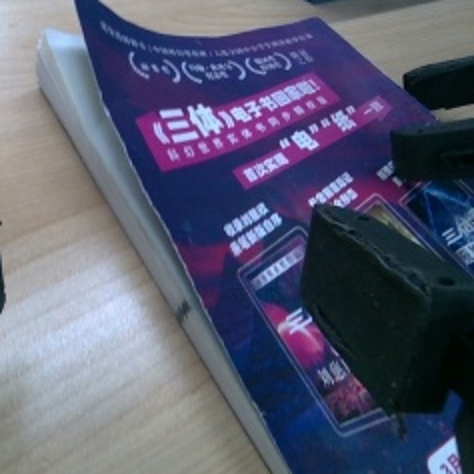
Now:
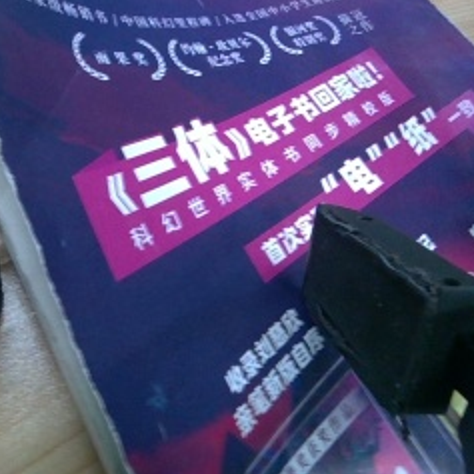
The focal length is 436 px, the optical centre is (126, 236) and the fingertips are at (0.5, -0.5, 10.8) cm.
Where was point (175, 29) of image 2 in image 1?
[184, 56]
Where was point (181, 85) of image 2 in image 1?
[190, 86]
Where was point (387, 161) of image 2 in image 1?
[322, 133]
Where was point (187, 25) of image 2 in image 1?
[191, 54]
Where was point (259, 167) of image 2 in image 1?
[239, 132]
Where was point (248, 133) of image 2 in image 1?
[233, 114]
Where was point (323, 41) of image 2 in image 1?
[279, 67]
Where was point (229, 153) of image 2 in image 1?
[221, 123]
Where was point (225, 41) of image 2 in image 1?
[215, 64]
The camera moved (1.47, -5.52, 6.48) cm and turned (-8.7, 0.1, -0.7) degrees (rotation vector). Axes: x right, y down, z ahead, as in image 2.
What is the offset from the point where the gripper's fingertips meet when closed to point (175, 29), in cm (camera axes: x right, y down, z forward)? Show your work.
Match in image 1: (184, 56)
Lens distortion: small
Corrected for the turn = (184, 56) rotated by (8.7, -0.1, 0.7) degrees = (191, -26)
Parallax in y = -26 − 29 = -55 px
Pixels from centre = -26 − 236 = -262 px
Depth = (focal length × move down − pixels from centre × move ahead) ÷ parallax = (436 × (-5.52) − (-262) × 6.48) ÷ (-55) = (-2406.72 − (-1697.76)) ÷ (-55) = -708.96 ÷ (-55) = 12.9 cm
Right of the camera = (x − centre x) × depth ÷ focal length = (175 − 126) × 12.9 ÷ 436 = 1.4 cm
Down from the camera = (y − centre y) × depth ÷ focal length = (29 − 236) × 12.9 ÷ 436 = -6.1 cm
From the fingertips = (right, down, depth) − fingertips = (1.4, -6.1, 12.9) − (0.5, -0.5, 10.8) = (0.9, -5.6, 2.1) cm
Would the fingertips close on that exact spot? no
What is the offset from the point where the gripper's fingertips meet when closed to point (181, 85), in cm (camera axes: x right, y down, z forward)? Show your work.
Match in image 1: (190, 86)
Lens distortion: small
Corrected for the turn = (190, 86) rotated by (8.7, -0.1, 0.7) degrees = (196, 8)
Parallax in y = 8 − 85 = -77 px
Pixels from centre = 8 − 236 = -228 px
Depth = (focal length × move down − pixels from centre × move ahead) ÷ parallax = (436 × (-5.52) − (-228) × 6.48) ÷ (-77) = (-2406.72 − (-1477.44)) ÷ (-77) = -929.28 ÷ (-77) = 12.1 cm
Right of the camera = (x − centre x) × depth ÷ focal length = (181 − 126) × 12.1 ÷ 436 = 1.5 cm
Down from the camera = (y − centre y) × depth ÷ focal length = (85 − 236) × 12.1 ÷ 436 = -4.2 cm
From the fingertips = (right, down, depth) − fingertips = (1.5, -4.2, 12.1) − (0.5, -0.5, 10.8) = (1.0, -3.7, 1.3) cm
Would the fingertips close on that exact spot? no
